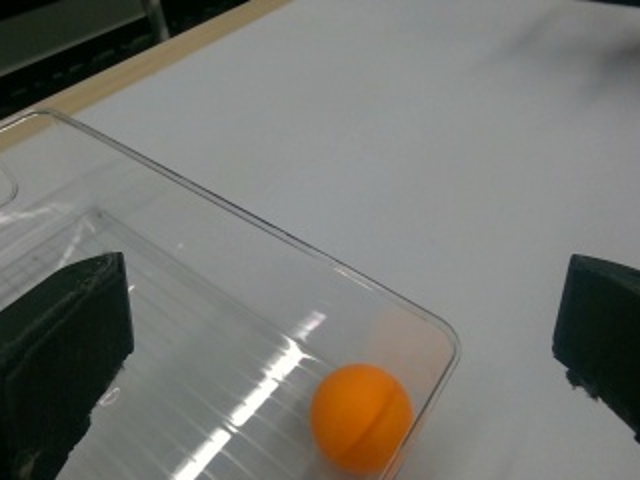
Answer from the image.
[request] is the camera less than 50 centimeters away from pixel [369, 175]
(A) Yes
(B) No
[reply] A
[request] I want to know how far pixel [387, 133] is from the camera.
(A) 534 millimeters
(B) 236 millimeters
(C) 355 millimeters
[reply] C
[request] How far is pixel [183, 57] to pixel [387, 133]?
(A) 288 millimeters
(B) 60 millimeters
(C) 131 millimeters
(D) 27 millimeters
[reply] A
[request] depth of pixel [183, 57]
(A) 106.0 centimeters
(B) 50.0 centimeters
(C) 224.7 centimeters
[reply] B
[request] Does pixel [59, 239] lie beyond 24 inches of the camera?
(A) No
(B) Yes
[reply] A
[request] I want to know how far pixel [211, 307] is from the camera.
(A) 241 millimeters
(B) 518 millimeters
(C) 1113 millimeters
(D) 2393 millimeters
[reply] A
